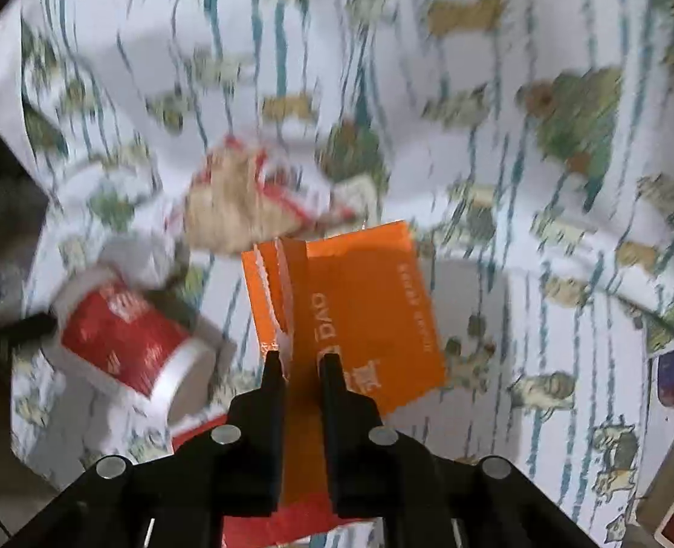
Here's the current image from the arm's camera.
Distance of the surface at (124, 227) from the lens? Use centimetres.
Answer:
Somewhere near 30.7 centimetres.
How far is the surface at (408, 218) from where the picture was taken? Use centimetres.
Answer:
Its depth is about 26.4 centimetres.
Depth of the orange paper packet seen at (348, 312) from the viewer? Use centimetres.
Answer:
It's 15.3 centimetres away.
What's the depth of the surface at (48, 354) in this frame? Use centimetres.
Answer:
Maybe 18.2 centimetres.
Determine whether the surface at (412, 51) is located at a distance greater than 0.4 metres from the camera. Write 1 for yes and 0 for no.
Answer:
0
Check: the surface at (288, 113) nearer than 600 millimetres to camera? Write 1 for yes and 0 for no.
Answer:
1
